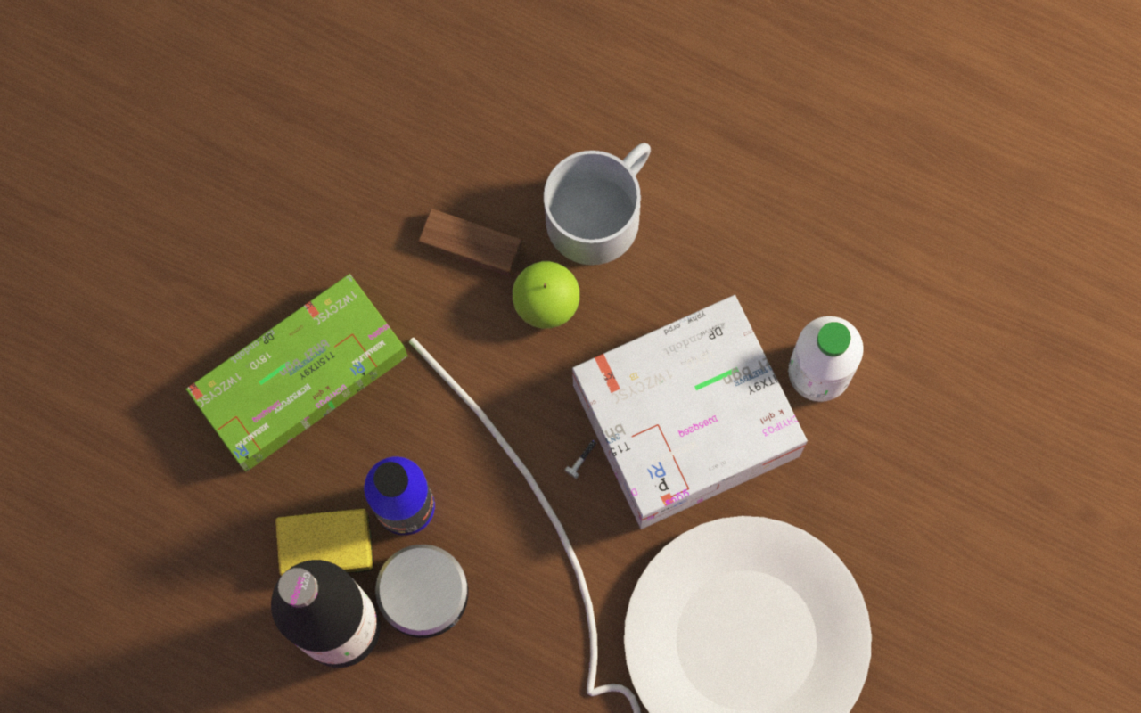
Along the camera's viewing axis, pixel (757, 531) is 2.04 m out.
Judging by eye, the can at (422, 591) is 2.01 m from the camera.
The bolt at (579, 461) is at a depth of 2.07 m.
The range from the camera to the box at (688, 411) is 2.01 m.
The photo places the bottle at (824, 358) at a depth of 1.98 m.
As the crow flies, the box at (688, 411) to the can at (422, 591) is 0.30 m.
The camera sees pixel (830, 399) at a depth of 2.09 m.
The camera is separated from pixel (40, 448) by 2.09 m.
